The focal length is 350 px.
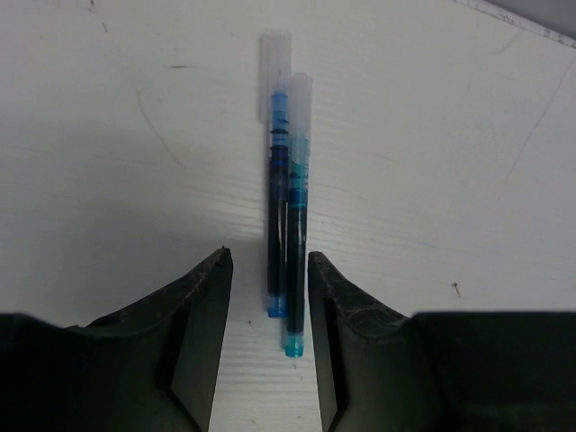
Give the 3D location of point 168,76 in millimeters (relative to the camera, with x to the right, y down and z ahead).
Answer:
(-53, -68, 167)

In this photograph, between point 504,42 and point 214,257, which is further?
point 504,42

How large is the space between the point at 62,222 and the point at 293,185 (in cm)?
10.7

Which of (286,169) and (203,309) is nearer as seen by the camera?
(203,309)

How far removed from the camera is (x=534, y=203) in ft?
0.73

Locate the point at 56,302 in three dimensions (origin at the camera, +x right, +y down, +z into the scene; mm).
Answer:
(-101, 37, 156)

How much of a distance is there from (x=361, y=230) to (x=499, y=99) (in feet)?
0.40

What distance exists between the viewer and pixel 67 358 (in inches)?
1.72

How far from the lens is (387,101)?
19.6cm

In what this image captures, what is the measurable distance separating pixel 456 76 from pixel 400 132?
52mm

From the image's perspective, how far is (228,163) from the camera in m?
0.17

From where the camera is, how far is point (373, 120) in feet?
0.64

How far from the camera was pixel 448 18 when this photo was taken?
0.20m

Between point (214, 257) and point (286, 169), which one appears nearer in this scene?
point (214, 257)

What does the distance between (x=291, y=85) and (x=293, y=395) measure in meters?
0.16

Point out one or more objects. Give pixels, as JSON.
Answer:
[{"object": "clear cap", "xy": [275, 64]}]

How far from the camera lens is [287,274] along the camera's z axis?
0.583ft

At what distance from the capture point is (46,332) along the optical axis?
1.58 inches
